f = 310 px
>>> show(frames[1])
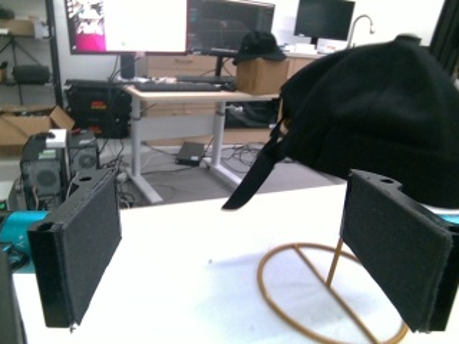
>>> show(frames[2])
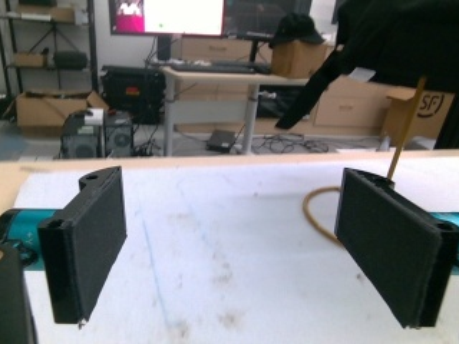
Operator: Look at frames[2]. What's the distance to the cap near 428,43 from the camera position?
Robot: Around 0.225 m
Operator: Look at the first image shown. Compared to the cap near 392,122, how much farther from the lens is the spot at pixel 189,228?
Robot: Around 0.228 m
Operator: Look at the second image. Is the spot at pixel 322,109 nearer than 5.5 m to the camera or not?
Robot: Yes
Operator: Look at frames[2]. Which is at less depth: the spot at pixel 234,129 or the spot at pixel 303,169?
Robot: The spot at pixel 303,169
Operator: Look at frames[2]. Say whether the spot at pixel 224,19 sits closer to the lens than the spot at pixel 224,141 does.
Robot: Yes
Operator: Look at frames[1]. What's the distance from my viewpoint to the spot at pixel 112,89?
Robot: Around 2.522 m
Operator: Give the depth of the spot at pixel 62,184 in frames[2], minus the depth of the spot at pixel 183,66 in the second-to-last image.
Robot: -2.147 m
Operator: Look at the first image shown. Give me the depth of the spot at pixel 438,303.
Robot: Around 0.071 m
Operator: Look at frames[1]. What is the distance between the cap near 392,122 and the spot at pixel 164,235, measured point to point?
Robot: Around 0.305 m
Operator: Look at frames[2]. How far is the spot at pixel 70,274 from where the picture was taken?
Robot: Around 0.066 m
